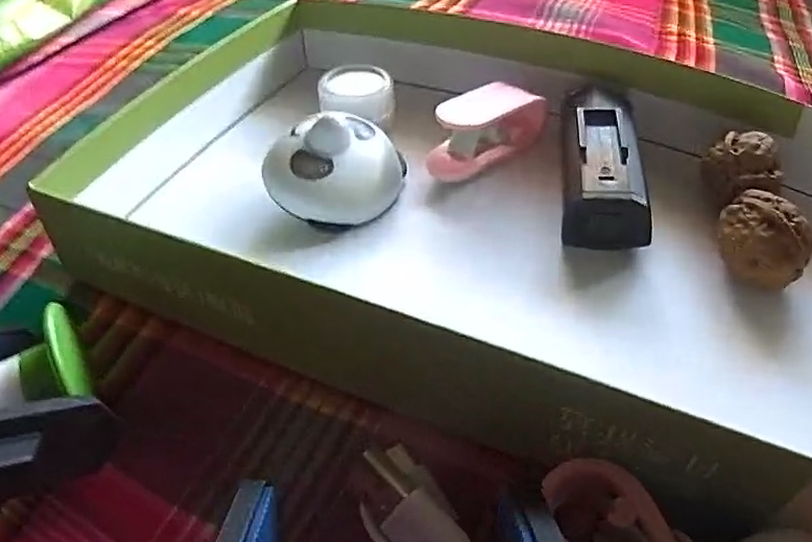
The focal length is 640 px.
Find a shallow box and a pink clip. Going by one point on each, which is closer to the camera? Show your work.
Shallow box: pixel (807, 407), depth ≈ 14.0 cm
Pink clip: pixel (494, 119), depth ≈ 18.5 cm
Compare the depths: 14.0 < 18.5
Closer: shallow box
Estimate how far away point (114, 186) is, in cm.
19.1
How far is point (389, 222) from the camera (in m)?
0.192
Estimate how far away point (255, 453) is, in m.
0.146
